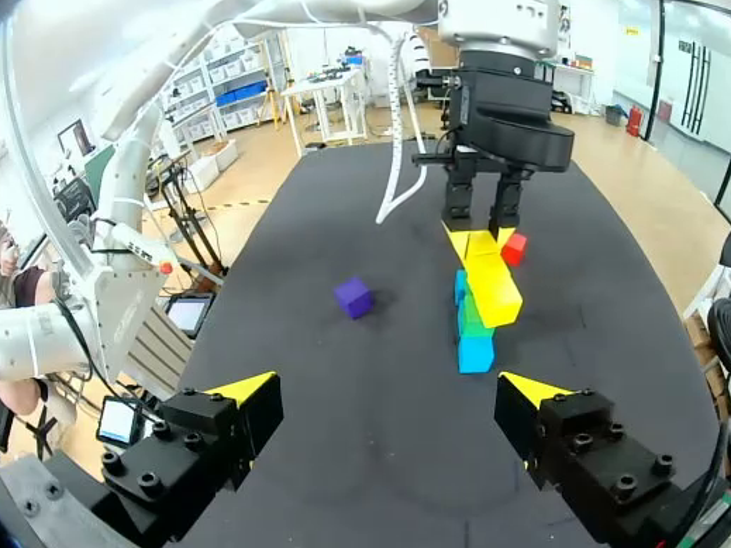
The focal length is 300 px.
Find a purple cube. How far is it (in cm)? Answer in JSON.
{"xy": [354, 296], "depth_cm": 32.9}
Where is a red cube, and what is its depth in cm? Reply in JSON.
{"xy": [513, 251], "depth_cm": 37.3}
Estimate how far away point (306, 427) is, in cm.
25.3
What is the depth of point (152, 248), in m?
0.444
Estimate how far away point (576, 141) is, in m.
2.566
